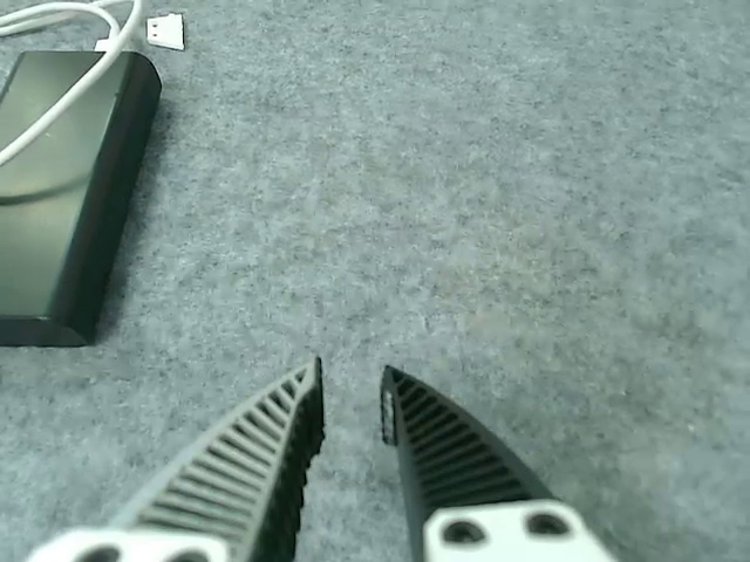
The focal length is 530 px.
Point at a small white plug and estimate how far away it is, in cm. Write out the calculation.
Pixel: (165, 32)
Edges: (147, 31), (183, 31)
Size in the image = 183 − 147 = 36 px
Real size ≈ 2.0 cm
Distance from the camera = focal length × real size / size in the image = 530 × 2.0 / 36 = 29.4 cm
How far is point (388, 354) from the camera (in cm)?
20.5
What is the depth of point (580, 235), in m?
0.233
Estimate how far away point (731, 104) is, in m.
0.274
